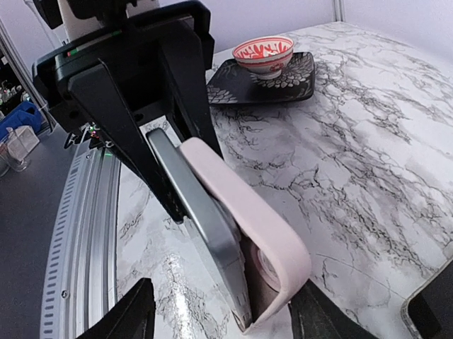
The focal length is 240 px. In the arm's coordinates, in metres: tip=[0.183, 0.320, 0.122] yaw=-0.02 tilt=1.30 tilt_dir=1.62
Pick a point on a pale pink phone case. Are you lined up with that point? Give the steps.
Pale pink phone case: at (260, 222)
Spot straight below the gripper: (256, 329)
Offset right in the picture ≈ 0.021 m
Offset up in the picture ≈ 0.004 m
Picture right, in the arm's axes = (cos(yaw), sin(yaw)) = (cos(-0.02), sin(-0.02)) = (1.000, -0.020)
Picture up, in the arm's axes = (-sin(yaw), cos(yaw)) = (0.020, 1.000)
Move = offset right × picture right + offset up × picture up = 0.021 × (1.000, -0.020) + 0.004 × (0.020, 1.000) = (0.021, 0.004) m
New position = tip + move = (0.183, 0.320) + (0.021, 0.004) = (0.204, 0.324) m
Distance to move = √(0.021² + 0.004²) = 0.021 m
Lined up (within 0.02 m)? 0.021 ≥ 0.02, so no
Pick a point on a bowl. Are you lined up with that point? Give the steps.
Bowl: at (266, 60)
Spot straight below the gripper: (256, 329)
Offset right in the picture ≈ 0.069 m
Offset up in the picture ≈ 0.354 m
Picture right, in the arm's axes = (cos(yaw), sin(yaw)) = (cos(-0.02), sin(-0.02)) = (1.000, -0.020)
Picture up, in the arm's axes = (-sin(yaw), cos(yaw)) = (0.020, 1.000)
Move = offset right × picture right + offset up × picture up = 0.069 × (1.000, -0.020) + 0.354 × (0.020, 1.000) = (0.076, 0.353) m
New position = tip + move = (0.183, 0.320) + (0.076, 0.353) = (0.259, 0.673) m
Distance to move = √(0.076² + 0.353²) = 0.361 m
Lined up (within 0.02 m)? 0.361 ≥ 0.02, so no
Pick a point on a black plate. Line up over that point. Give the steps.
Black plate: at (233, 86)
Spot straight below the gripper: (256, 329)
Offset right in the picture ≈ 0.005 m (as if seen from straight overhead; perspective puts the point's pixel left of the landing spot)
Offset up in the picture ≈ 0.391 m
Picture right, in the arm's axes = (cos(yaw), sin(yaw)) = (cos(-0.02), sin(-0.02)) = (1.000, -0.020)
Picture up, in the arm's axes = (-sin(yaw), cos(yaw)) = (0.020, 1.000)
Move = offset right × picture right + offset up × picture up = 0.005 × (1.000, -0.020) + 0.391 × (0.020, 1.000) = (0.013, 0.391) m
New position = tip + move = (0.183, 0.320) + (0.013, 0.391) = (0.196, 0.711) m
Distance to move = √(0.013² + 0.391²) = 0.391 m
Lined up to begin with (within 0.02 m)? 0.391 ≥ 0.02, so no
